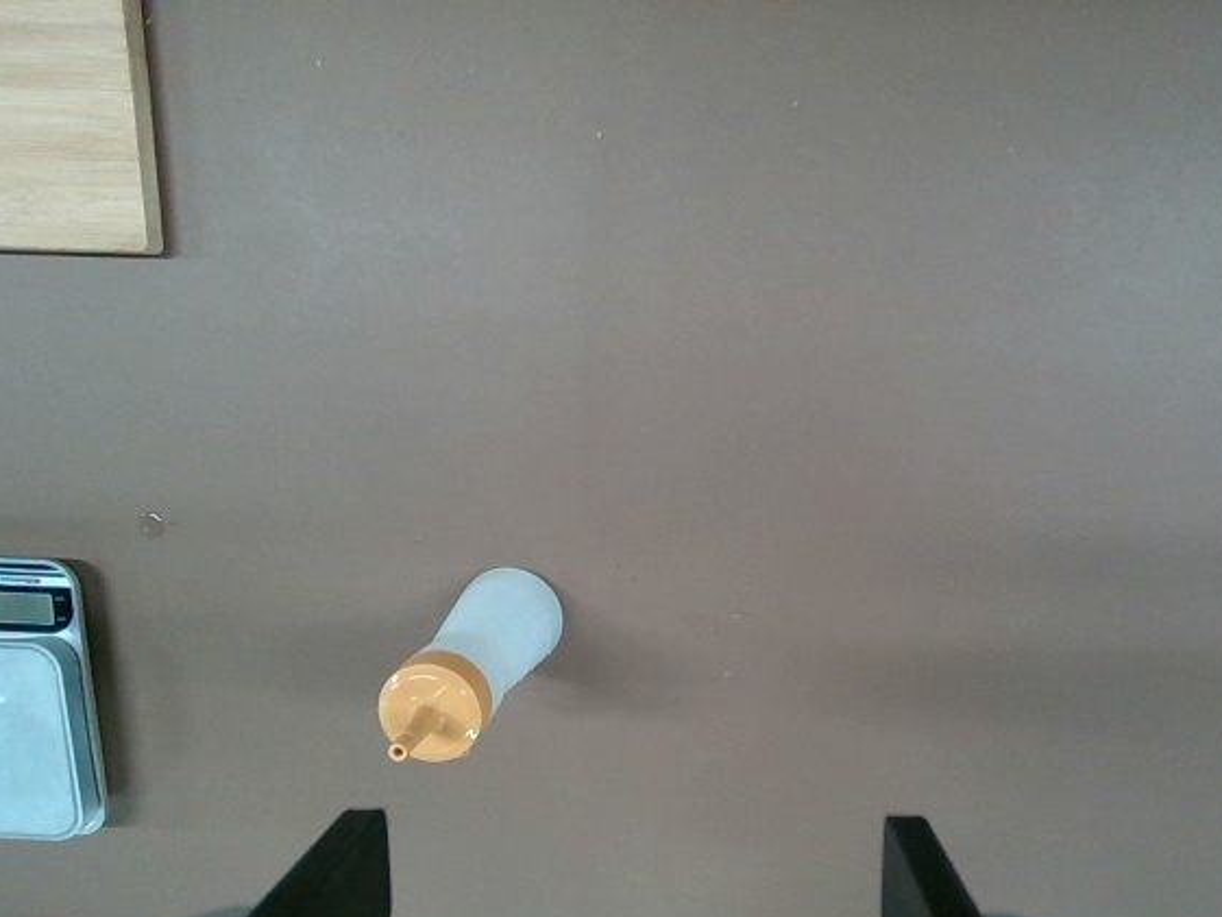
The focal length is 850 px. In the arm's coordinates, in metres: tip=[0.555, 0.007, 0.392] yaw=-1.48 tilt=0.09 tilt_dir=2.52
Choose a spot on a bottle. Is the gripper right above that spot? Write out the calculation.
Bottle: at (502, 626)
Spot straight below the gripper: (708, 509)
Error right in the image ≈ -0.116 m
Error up in the image ≈ -0.054 m
Image right, in the arm's axes = (cos(yaw), sin(yaw)) = (cos(-1.48), sin(-1.48)) = (0.091, -0.996)
Image up, in the arm's axes = (-sin(yaw), cos(yaw)) = (0.996, 0.091)
Move = error right × image right + error up × image up = -0.116 × (0.091, -0.996) + (-0.054) × (0.996, 0.091) = (-0.064, 0.111) m
Goal = tip + move = (0.555, 0.007) + (-0.064, 0.111) = (0.491, 0.118) m
Distance to move = √((-0.064)² + 0.111²) = 0.128 m
Lined up (within 0.02 m)? 0.128 ≥ 0.02, so no
